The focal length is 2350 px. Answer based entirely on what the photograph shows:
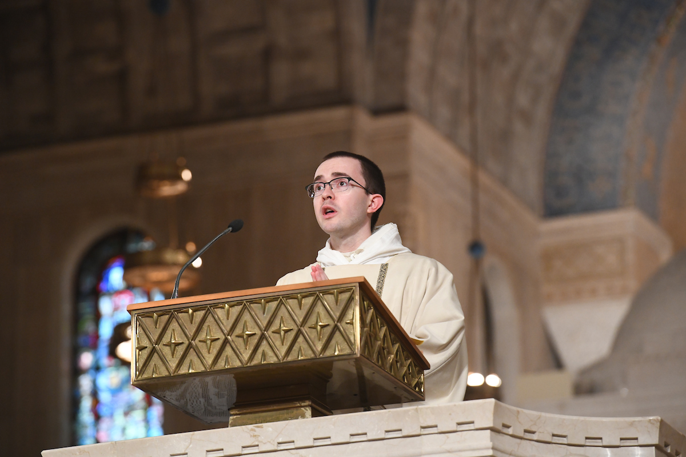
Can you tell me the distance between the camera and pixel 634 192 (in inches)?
1272

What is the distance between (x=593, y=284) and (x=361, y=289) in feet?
88.2

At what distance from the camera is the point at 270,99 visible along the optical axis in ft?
83.5

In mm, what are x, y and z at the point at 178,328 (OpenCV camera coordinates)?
(-360, 220, 5160)

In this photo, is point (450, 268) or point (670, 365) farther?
point (450, 268)

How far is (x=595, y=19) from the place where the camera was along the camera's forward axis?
104 feet

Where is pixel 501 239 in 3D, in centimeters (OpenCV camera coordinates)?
(200, 13, 2964)

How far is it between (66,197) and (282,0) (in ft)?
11.5

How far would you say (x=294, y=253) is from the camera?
24.2m

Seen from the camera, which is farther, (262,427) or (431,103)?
(431,103)

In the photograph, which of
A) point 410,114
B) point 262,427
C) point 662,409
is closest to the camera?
point 262,427

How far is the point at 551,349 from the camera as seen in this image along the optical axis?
32.1m

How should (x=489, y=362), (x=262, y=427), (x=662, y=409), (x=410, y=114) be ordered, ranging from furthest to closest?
(x=489, y=362)
(x=410, y=114)
(x=662, y=409)
(x=262, y=427)

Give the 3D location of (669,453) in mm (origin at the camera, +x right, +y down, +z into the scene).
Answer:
(717, 495, 5176)

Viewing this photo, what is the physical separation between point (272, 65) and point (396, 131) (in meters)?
1.61

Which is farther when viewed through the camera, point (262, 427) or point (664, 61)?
point (664, 61)

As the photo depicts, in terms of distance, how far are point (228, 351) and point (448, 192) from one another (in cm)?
2193

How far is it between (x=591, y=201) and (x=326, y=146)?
8.41m

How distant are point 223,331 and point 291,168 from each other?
19.9m

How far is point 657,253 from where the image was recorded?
34.0 m

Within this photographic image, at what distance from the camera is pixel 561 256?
105 feet

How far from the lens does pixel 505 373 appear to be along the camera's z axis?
98.7 ft

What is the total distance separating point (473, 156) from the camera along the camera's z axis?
28.2 m
